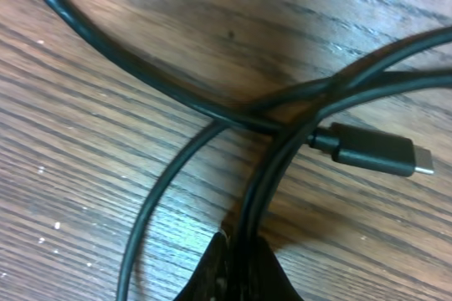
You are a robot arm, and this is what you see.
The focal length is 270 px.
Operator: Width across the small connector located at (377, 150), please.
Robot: Somewhere near 1.1 cm.
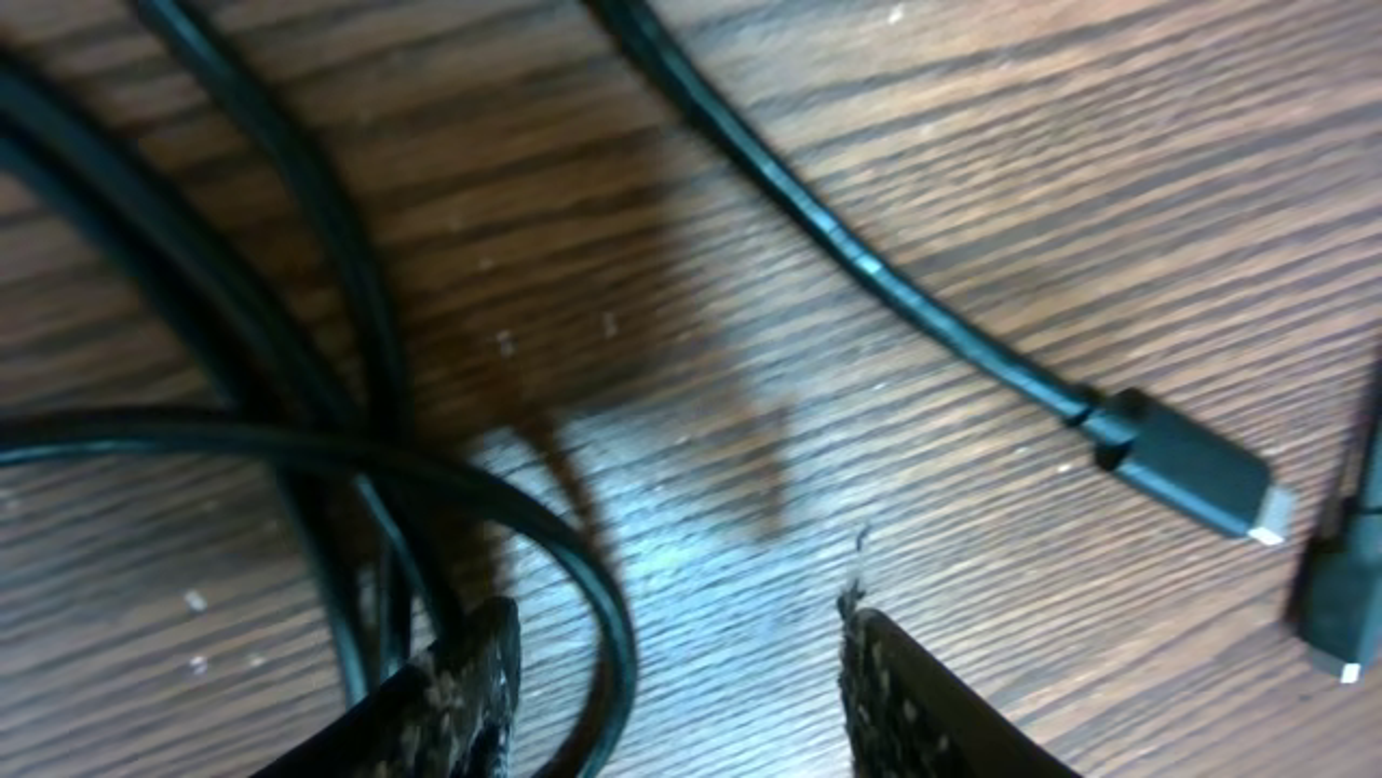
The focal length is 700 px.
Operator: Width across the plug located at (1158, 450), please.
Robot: Somewhere near 1.2 cm.
